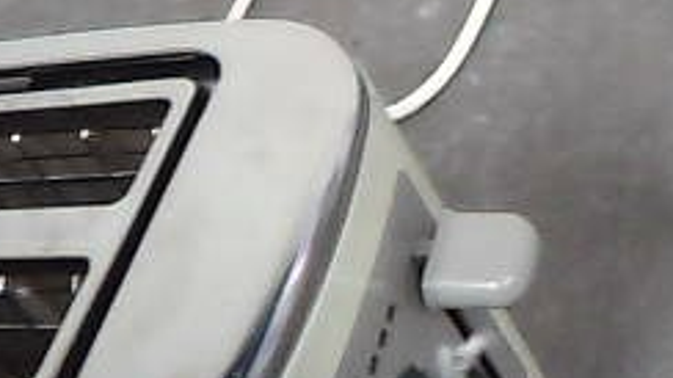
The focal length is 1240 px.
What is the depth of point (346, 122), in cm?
30.2
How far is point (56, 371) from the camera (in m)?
0.28
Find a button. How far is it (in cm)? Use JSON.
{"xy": [475, 255], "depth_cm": 32.2}
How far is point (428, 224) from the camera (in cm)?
33.1
